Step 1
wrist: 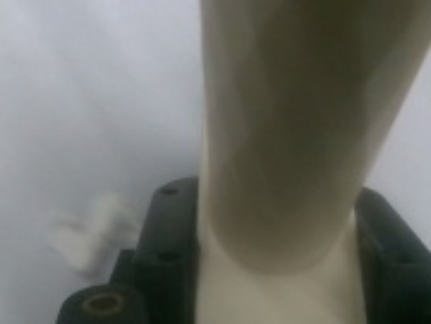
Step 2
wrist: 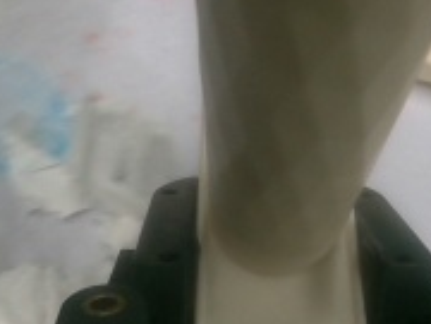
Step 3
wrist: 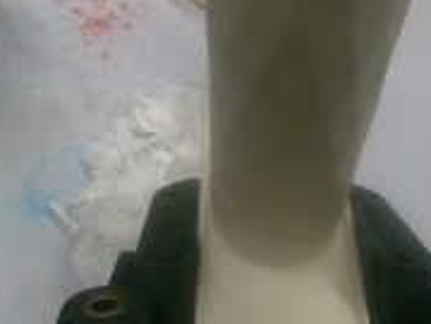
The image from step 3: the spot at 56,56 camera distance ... 0.311 m.
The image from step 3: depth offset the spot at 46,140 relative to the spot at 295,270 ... 0.177 m.
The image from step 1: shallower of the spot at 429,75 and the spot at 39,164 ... The spot at 39,164.
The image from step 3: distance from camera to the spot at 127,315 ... 0.069 m.
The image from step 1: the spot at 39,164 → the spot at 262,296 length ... 0.106 m.
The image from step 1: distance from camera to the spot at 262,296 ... 0.083 m.
